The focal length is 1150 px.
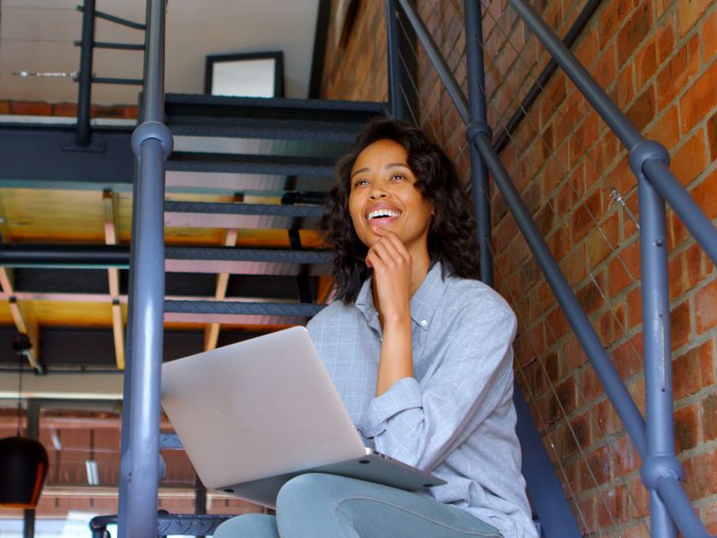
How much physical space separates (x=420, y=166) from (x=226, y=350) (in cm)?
70

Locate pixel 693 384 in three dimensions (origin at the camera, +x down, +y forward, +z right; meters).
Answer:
(0.18, 1.78, 0.52)

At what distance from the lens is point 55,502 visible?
297 inches

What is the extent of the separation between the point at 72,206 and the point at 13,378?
2.08 meters

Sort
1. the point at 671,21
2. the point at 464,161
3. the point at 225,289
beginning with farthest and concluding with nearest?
the point at 225,289
the point at 464,161
the point at 671,21

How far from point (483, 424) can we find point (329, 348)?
377 mm

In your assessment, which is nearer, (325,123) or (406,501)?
(406,501)

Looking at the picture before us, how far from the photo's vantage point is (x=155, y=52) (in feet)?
8.67

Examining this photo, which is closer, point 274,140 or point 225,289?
point 274,140

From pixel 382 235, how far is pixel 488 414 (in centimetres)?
43

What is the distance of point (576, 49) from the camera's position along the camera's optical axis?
2.48 meters

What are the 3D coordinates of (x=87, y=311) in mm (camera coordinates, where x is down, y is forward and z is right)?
(254, 6745, -1602)

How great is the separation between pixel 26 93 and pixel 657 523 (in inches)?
214

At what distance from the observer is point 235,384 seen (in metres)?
1.65

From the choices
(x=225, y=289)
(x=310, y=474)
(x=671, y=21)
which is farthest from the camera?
(x=225, y=289)

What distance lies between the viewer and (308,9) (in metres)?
6.16

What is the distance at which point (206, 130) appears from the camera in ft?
11.7

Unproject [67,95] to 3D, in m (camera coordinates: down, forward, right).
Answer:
(-0.96, 6.35, -1.62)

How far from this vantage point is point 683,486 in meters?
1.80

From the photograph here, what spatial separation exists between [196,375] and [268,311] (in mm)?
1401

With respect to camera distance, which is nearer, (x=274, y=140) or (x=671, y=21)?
(x=671, y=21)

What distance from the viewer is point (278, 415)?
163cm

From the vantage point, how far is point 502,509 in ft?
5.72
